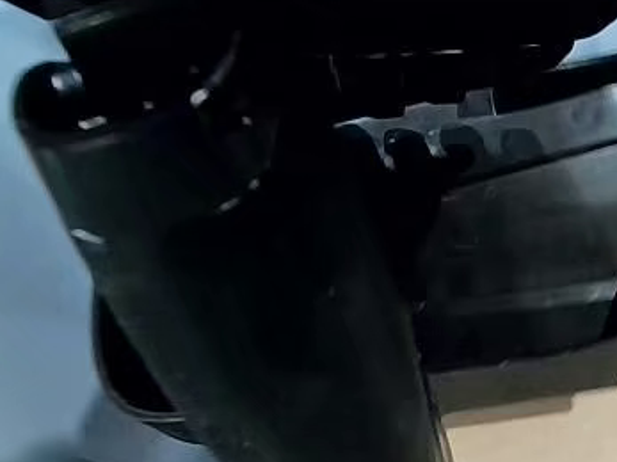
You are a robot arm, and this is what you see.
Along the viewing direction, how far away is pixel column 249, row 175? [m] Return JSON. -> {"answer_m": 0.061}
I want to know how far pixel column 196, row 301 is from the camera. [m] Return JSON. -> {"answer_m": 0.067}
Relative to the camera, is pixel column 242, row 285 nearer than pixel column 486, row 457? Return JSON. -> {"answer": true}
